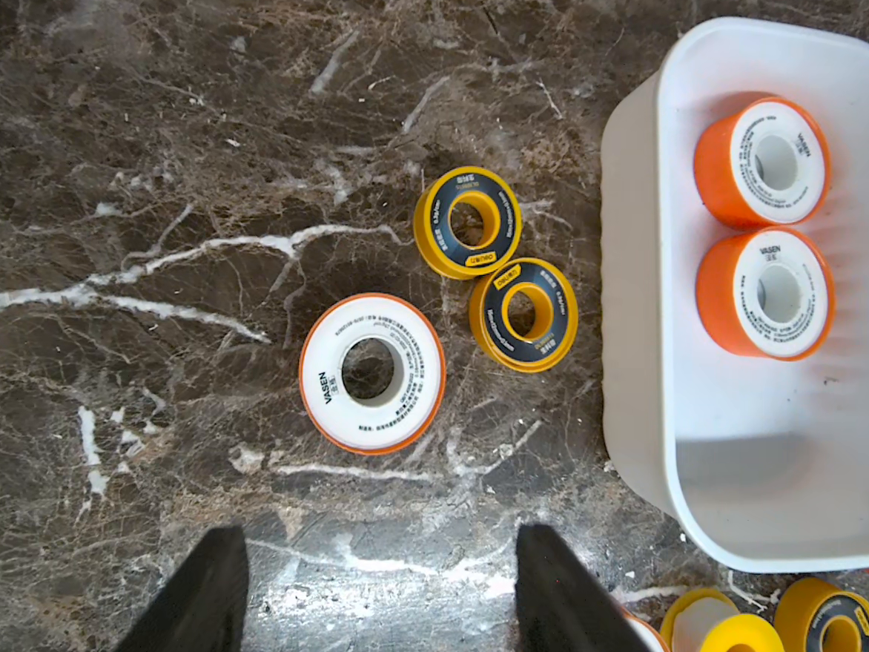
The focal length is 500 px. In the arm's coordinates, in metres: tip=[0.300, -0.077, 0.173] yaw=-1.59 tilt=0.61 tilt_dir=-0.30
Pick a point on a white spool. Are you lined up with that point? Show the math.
White spool: pixel (380, 423)
Where the gripper would land, going straight down: (320, 419)
Offset right in the image ≈ 0.028 m
Offset up in the image ≈ -0.002 m
Image right, in the arm's axes = (cos(yaw), sin(yaw)) = (cos(-1.59), sin(-1.59)) = (-0.019, -1.000)
Image up, in the arm's axes = (-sin(yaw), cos(yaw)) = (1.000, -0.019)
Move = offset right × image right + offset up × image up = 0.028 × (-0.019, -1.000) + (-0.002) × (1.000, -0.019) = (-0.003, -0.028) m
Goal = tip + move = (0.300, -0.077) + (-0.003, -0.028) = (0.297, -0.105) m
Distance to move = √((-0.003)² + (-0.028)²) = 0.028 m
Lined up (within 0.02 m)? 0.028 ≥ 0.02, so no
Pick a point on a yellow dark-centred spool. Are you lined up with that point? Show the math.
Yellow dark-centred spool: pixel (825, 621)
Where the gripper would land, going straight down: (320, 419)
Offset right in the image ≈ 0.286 m
Offset up in the image ≈ -0.115 m
Image right, in the arm's axes = (cos(yaw), sin(yaw)) = (cos(-1.59), sin(-1.59)) = (-0.019, -1.000)
Image up, in the arm's axes = (-sin(yaw), cos(yaw)) = (1.000, -0.019)
Move = offset right × image right + offset up × image up = 0.286 × (-0.019, -1.000) + (-0.115) × (1.000, -0.019) = (-0.120, -0.284) m
Goal = tip + move = (0.300, -0.077) + (-0.120, -0.284) = (0.180, -0.361) m
Distance to move = √((-0.120)² + (-0.284)²) = 0.308 m
Lined up (within 0.02 m)? 0.308 ≥ 0.02, so no
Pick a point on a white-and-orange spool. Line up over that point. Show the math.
White-and-orange spool: pixel (761, 154)
Where the gripper would land, going straight down: (320, 419)
Offset right in the image ≈ 0.262 m
Offset up in the image ≈ 0.137 m
Image right, in the arm's axes = (cos(yaw), sin(yaw)) = (cos(-1.59), sin(-1.59)) = (-0.019, -1.000)
Image up, in the arm's axes = (-sin(yaw), cos(yaw)) = (1.000, -0.019)
Move = offset right × image right + offset up × image up = 0.262 × (-0.019, -1.000) + 0.137 × (1.000, -0.019) = (0.132, -0.265) m
Goal = tip + move = (0.300, -0.077) + (0.132, -0.265) = (0.432, -0.342) m
Distance to move = √(0.132² + (-0.265)²) = 0.296 m
Lined up before moving (within 0.02 m)? 0.296 ≥ 0.02, so no
